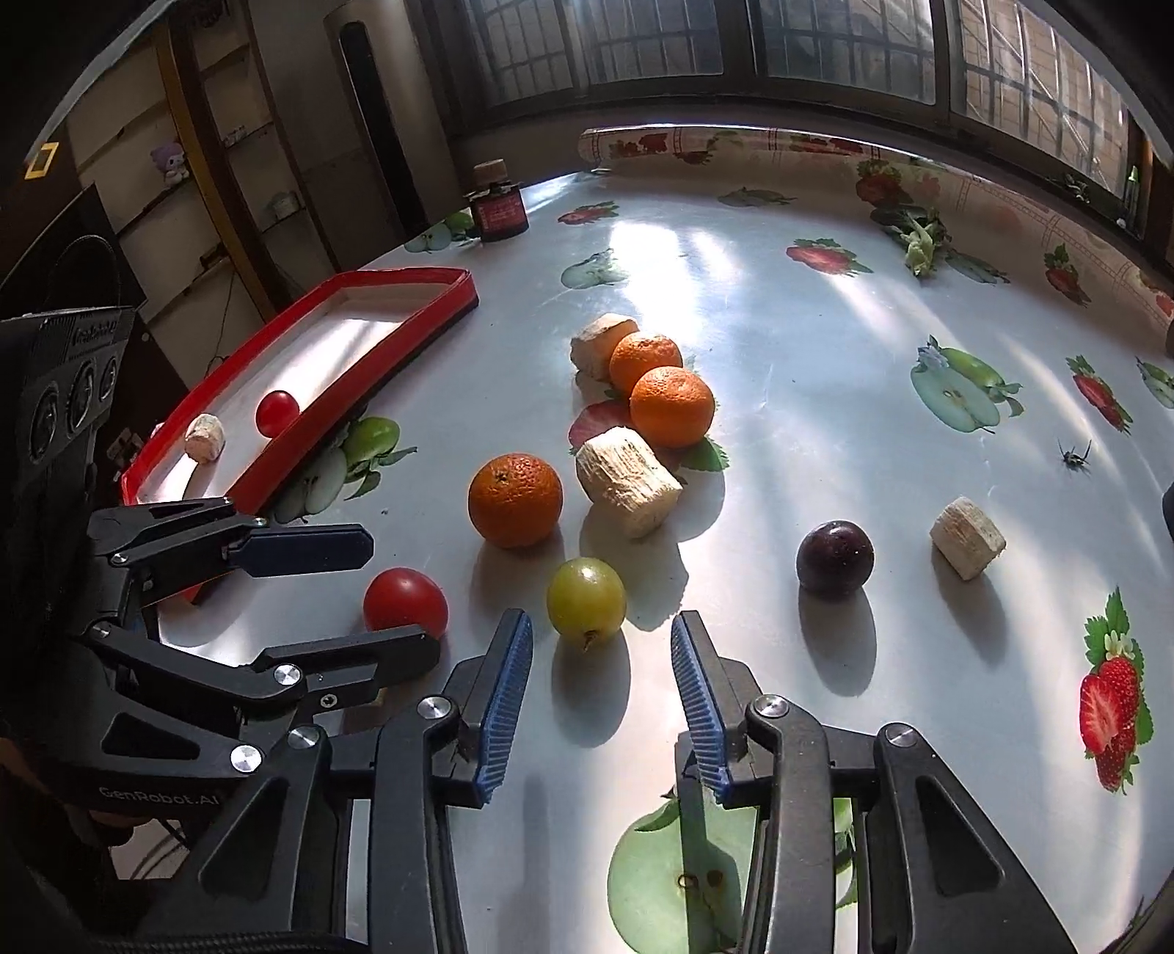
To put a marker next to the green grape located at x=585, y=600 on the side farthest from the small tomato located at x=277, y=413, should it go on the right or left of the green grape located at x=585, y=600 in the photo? Right.
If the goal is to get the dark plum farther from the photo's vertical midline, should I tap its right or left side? Left.
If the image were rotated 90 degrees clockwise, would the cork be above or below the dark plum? Above.
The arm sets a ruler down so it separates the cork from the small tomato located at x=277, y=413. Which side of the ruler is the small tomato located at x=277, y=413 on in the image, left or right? Left.
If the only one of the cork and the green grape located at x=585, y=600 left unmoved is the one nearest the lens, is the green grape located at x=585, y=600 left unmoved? Yes.
